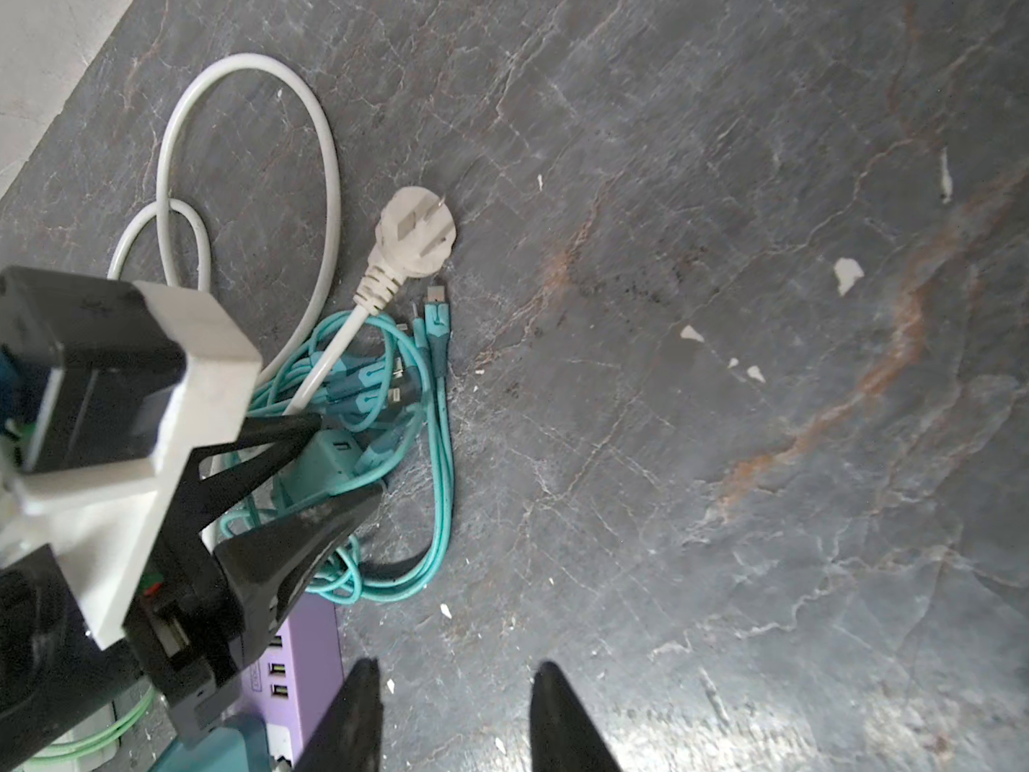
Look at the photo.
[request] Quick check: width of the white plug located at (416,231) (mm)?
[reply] 31
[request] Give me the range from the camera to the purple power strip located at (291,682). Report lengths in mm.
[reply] 227
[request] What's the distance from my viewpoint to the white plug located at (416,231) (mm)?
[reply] 218
